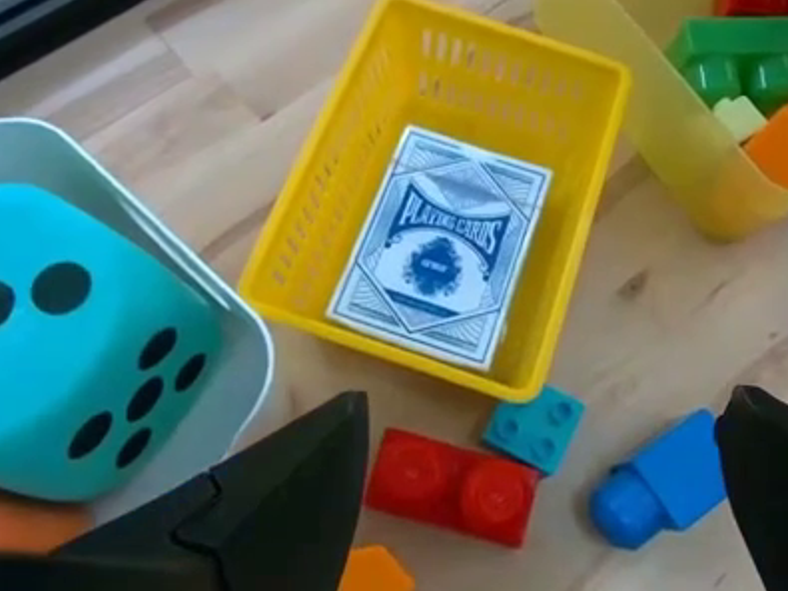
(1) quick check: the card box seen at column 437, row 246 left or right of the tool tip
Solution: Left
(2) What forward distance along the tool axis separates the fingertips from the yellow basket seen at column 304, row 254 (centimeters)?
Solution: Around 15.2 centimeters
(3) How far to the left or right of where the gripper is pointing is the teal die seen at column 12, row 344 (centimeters)?
Solution: 14.8 centimeters left
(4) The teal die seen at column 12, row 344: how far in front of the fingers, along the direction the hand points (centimeters)?
Solution: Around 7.4 centimeters
(5) For alignment with the yellow basket seen at column 304, row 254, is a left correction of the hand required? Return a boolean.
Solution: True
(6) How far should the end effector advance along its axis to be level with the card box seen at column 437, row 246 (centimeters)?
Solution: Around 15.2 centimeters
